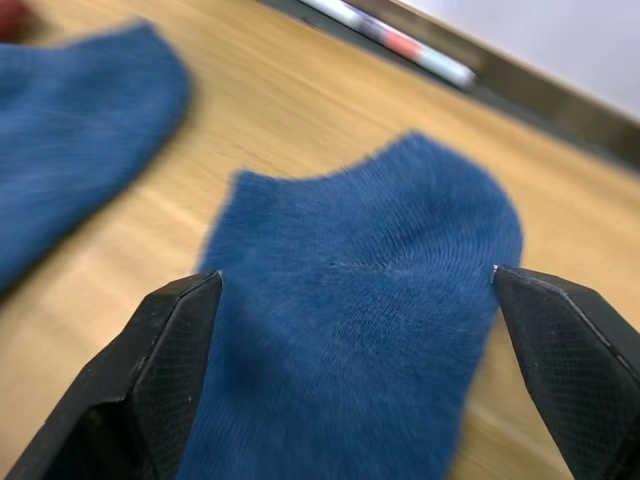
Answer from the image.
[request] Farther one, point 456,291 or point 384,115?
[reply] point 384,115
[request] From this vantage point, how far off is point 359,368? Measure in m. Number only.
[reply] 0.096
[request] Point 627,205 and point 608,358: which one is nearer to the camera?
[reply] point 608,358
[request] How far away from the viewer does point 9,386 sit? Measure in m. Number only.
[reply] 0.103
[request] What's the as-the-crow-flies distance from point 456,291 to point 359,368? Measure in m. Number only.
[reply] 0.033
[request] Is point 104,125 at less than 0.07 meters from the camera?
[reply] No.
[request] Checking: how far is point 627,205 from point 9,386? Measure in m. Number only.
[reply] 0.199
[request] Give me the direct distance from point 384,115 to point 608,358. Measure in m. Number only.
[reply] 0.109
